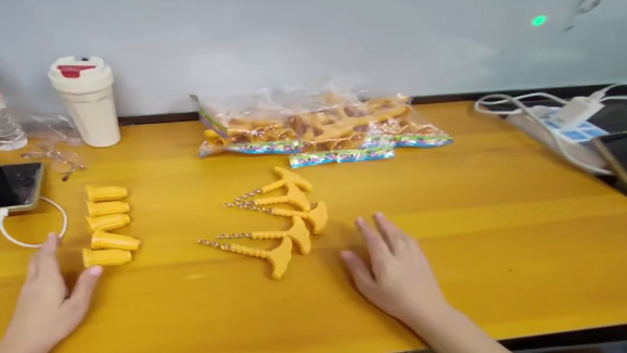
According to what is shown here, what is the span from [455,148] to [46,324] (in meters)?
0.697

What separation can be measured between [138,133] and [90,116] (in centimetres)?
11.5

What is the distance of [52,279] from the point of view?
0.254 meters

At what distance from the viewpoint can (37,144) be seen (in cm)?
52.7

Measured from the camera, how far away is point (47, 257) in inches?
10.67

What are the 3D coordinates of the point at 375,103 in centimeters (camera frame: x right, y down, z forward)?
(9.5, -15.7, 75.5)

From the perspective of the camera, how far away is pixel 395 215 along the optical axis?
1.718ft

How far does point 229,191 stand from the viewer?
506 millimetres

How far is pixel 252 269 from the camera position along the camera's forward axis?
1.252 ft

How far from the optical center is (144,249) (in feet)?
1.228

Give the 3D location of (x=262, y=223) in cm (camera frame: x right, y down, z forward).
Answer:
(-6.2, 7.7, 45.4)

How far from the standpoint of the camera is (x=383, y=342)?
0.354 m

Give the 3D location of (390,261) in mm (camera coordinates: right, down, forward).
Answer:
(80, 116, 381)

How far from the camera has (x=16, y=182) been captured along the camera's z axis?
50.2cm
